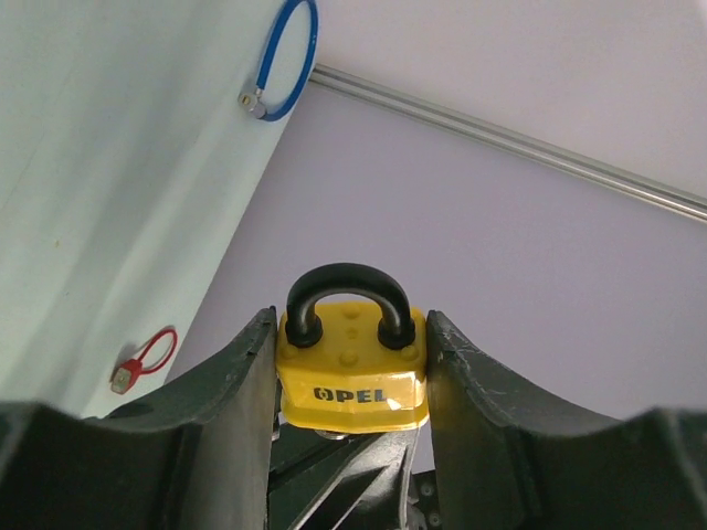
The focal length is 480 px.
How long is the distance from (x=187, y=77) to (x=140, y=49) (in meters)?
0.08

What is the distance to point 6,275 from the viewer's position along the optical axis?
1.151 ft

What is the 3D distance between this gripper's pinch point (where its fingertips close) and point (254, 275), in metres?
0.68

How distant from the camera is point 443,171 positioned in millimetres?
865

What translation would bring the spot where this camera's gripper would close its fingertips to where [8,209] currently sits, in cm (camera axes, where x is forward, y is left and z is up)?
(18.3, 24.2, 5.8)

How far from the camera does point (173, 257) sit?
1.965ft

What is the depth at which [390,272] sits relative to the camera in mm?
817

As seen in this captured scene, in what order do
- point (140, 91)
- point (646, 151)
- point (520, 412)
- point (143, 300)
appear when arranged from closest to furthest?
1. point (520, 412)
2. point (140, 91)
3. point (143, 300)
4. point (646, 151)

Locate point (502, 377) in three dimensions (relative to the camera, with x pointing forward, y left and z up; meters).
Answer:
(0.094, -0.030, -0.022)

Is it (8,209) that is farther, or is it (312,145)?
(312,145)

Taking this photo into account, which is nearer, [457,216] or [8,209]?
[8,209]

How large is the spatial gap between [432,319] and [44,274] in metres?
0.37

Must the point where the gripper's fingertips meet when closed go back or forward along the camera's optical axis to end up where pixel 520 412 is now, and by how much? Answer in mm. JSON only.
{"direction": "back", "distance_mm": 75}

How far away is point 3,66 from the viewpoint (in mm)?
291

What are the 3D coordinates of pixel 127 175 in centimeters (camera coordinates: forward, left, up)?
(44.6, 21.1, 8.4)

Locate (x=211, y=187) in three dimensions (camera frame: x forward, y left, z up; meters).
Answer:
(0.626, 0.186, 0.102)

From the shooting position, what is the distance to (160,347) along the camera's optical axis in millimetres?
652

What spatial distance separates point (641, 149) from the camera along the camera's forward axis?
785 millimetres

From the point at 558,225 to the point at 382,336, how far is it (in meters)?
0.80

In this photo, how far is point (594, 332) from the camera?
0.79 meters

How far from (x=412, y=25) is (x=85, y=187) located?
53.0 cm

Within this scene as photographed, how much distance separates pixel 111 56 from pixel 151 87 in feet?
0.21

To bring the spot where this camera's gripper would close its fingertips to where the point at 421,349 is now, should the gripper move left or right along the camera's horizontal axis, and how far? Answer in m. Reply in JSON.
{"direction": "right", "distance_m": 0.018}

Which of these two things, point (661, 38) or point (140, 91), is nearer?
point (140, 91)

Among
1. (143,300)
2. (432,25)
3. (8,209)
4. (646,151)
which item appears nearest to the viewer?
(8,209)

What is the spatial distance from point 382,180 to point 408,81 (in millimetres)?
180

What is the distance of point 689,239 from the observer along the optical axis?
0.84 meters
